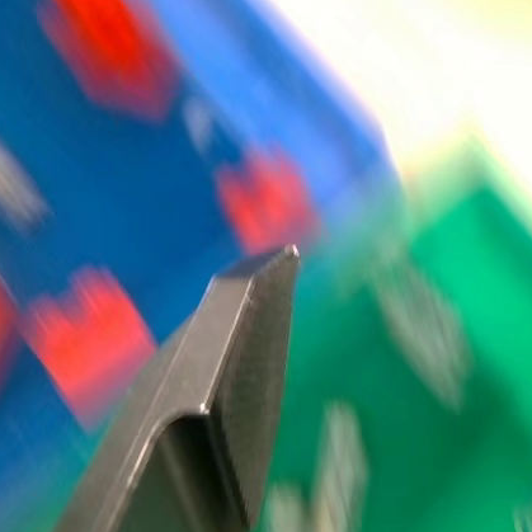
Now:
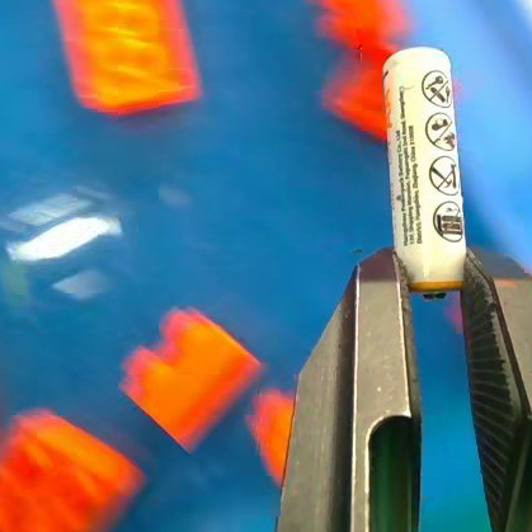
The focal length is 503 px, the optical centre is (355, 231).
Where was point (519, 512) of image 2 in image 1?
on the gripper
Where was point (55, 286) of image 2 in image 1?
out of view
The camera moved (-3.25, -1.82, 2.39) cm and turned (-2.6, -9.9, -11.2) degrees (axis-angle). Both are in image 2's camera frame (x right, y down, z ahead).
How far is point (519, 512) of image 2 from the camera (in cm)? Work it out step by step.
In image 1: it moves with the camera, so can't triangulate
Depth by eye ≈ 6.5 cm
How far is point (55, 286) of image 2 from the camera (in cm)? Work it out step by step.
In image 1: out of view, so can't triangulate
Depth by eye ≈ 15.4 cm
